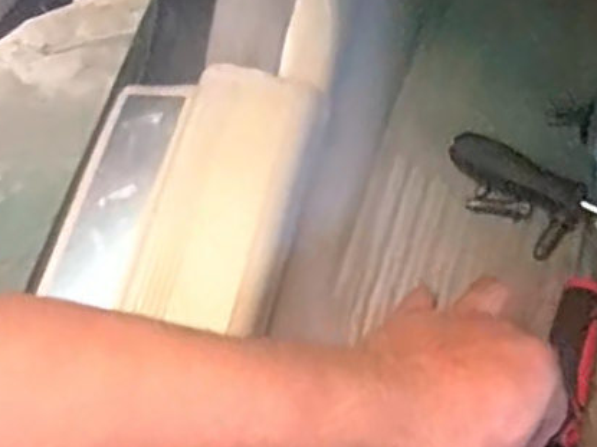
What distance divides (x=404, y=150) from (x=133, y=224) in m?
0.188

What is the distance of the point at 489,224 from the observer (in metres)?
0.571

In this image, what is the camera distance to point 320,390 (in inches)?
12.89

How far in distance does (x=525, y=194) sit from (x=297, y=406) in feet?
0.941

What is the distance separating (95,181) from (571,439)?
0.909 feet

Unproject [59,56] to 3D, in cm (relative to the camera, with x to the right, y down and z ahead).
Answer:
(-23.3, -16.4, 90.4)

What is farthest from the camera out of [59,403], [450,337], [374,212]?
[374,212]

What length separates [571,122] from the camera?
58.8 cm

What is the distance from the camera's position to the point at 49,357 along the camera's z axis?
28.1cm

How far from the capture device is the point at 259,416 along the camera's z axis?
31.2cm

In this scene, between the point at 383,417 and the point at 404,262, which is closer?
the point at 383,417

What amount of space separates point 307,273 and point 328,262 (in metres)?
0.022

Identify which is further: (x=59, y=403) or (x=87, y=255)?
(x=87, y=255)

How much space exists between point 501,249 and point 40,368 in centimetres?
34.3

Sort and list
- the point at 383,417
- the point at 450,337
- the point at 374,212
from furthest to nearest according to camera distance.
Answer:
the point at 374,212
the point at 450,337
the point at 383,417

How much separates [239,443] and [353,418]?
42 millimetres

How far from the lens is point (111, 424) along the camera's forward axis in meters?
0.290

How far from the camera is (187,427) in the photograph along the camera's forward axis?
0.988 ft

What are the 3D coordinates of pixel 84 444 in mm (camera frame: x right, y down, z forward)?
(-65, 67, 287)

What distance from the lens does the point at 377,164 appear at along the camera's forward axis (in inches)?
21.49

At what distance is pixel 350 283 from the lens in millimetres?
515

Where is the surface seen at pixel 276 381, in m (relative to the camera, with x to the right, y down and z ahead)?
(-0.007, 0.054, 0.321)
